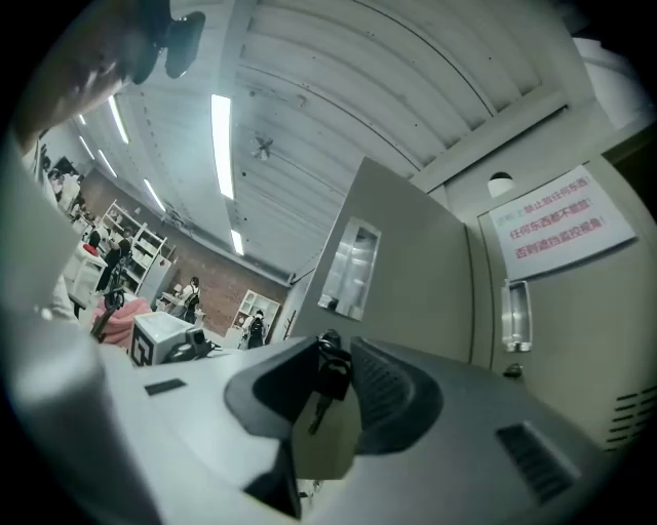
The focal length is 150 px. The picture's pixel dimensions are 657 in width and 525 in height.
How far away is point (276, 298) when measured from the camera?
15.008 ft

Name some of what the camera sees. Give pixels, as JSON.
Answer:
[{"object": "dark key", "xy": [326, 374]}]

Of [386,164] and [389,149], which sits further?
[386,164]

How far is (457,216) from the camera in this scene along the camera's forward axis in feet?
2.577

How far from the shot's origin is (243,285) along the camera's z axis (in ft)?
14.109

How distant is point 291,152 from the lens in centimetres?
132.0

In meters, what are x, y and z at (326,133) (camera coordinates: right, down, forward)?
(-0.058, -1.074, 1.088)

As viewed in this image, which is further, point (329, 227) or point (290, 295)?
point (290, 295)

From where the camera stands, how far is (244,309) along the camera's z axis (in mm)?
4081

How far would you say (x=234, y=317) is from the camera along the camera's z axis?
3.916 metres

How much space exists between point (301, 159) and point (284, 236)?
1.663 m

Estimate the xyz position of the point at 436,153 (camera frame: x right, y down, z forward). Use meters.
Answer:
(0.808, -0.850, 0.938)

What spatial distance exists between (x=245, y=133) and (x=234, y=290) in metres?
4.219

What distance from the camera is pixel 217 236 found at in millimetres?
3931

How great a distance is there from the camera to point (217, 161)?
114.3cm

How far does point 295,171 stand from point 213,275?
4311mm

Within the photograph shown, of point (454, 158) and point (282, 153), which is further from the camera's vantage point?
point (282, 153)

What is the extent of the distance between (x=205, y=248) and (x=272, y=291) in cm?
258.2
